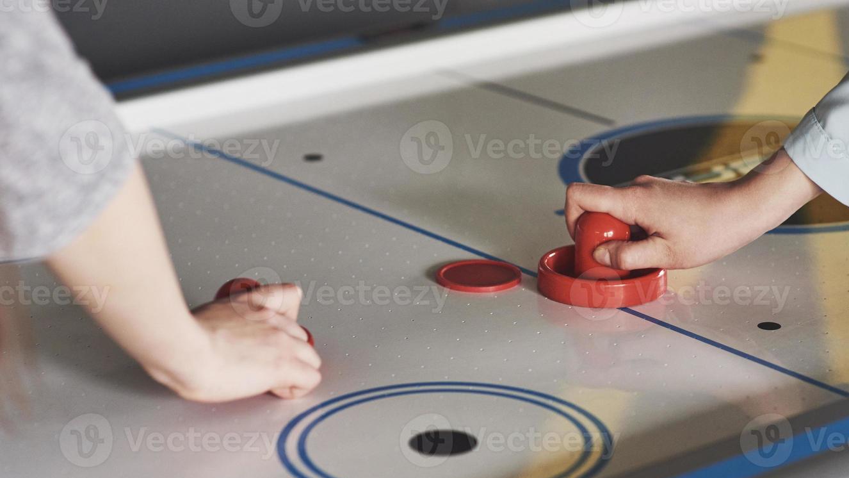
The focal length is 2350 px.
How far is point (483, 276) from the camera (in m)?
1.816
